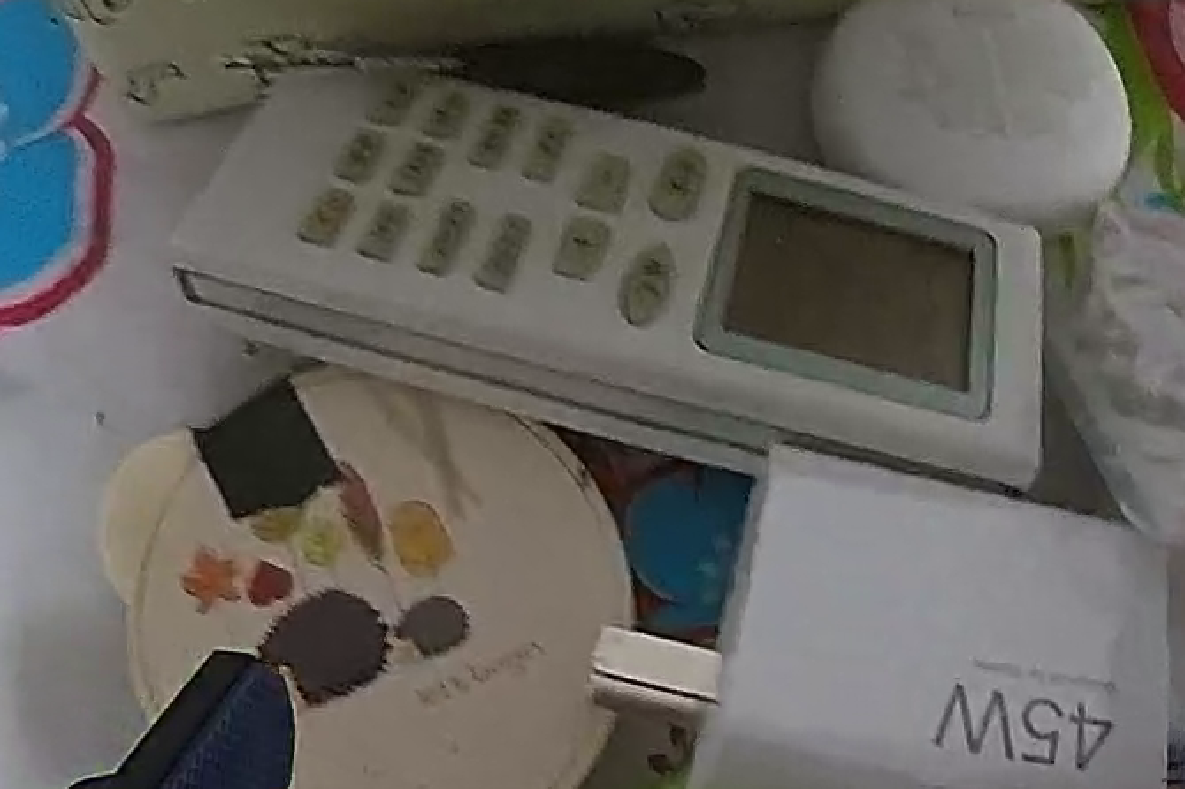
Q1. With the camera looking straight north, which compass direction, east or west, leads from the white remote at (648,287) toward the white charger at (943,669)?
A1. east

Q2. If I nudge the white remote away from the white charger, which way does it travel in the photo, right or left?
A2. left

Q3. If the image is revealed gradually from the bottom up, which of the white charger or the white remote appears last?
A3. the white remote

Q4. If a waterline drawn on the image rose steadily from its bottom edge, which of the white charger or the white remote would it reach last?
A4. the white remote

